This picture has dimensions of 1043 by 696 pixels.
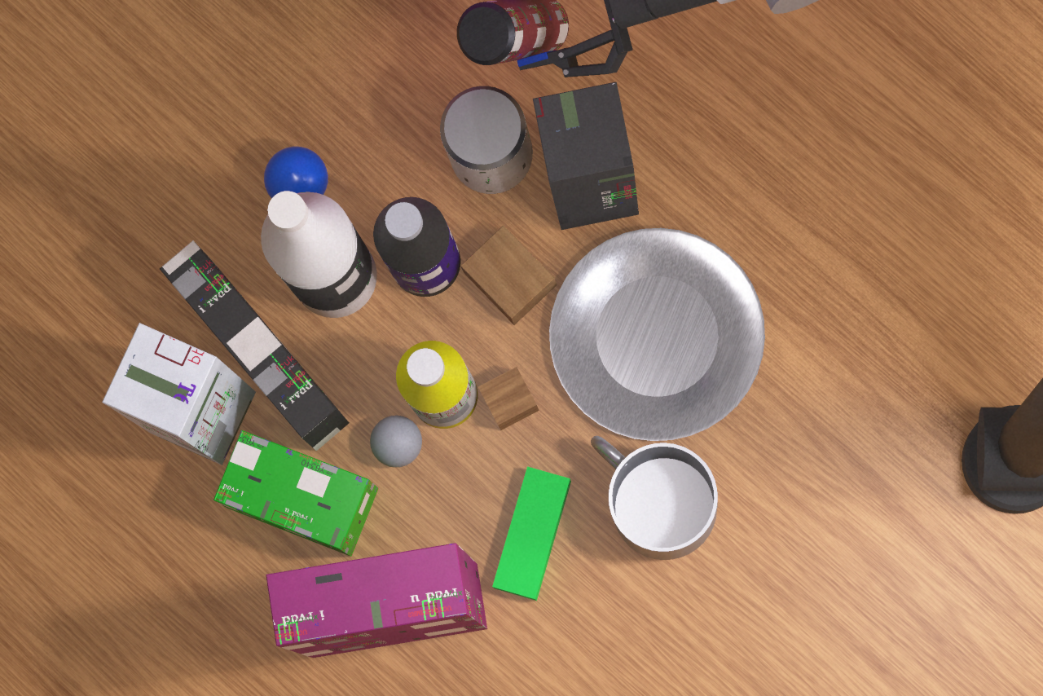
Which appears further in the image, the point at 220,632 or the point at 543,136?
the point at 220,632

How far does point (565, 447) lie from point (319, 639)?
13.31 inches

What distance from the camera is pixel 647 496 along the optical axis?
8.307 ft

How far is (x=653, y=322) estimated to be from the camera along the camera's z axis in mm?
2555

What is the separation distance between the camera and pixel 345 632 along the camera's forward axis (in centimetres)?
231.2

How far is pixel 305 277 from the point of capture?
2388 millimetres

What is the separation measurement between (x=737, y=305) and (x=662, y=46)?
247 millimetres

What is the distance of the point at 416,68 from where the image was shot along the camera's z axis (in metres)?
2.61

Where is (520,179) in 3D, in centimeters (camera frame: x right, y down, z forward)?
(-0.1, -14.9, 257.3)

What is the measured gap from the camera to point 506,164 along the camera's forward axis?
2.48 m

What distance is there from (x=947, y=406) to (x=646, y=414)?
0.862 feet

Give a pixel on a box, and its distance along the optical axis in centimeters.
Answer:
(254, 345), 247.9 centimeters

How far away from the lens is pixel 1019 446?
228.0 centimetres

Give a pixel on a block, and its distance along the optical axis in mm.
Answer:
[508,275], 2534 mm

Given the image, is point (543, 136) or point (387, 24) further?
point (387, 24)

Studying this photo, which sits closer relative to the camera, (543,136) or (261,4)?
(543,136)

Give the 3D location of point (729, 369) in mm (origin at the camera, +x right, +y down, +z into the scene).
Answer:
(182, 19, 2537)

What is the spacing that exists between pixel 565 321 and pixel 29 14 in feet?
1.86

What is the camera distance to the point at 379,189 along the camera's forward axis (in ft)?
8.50
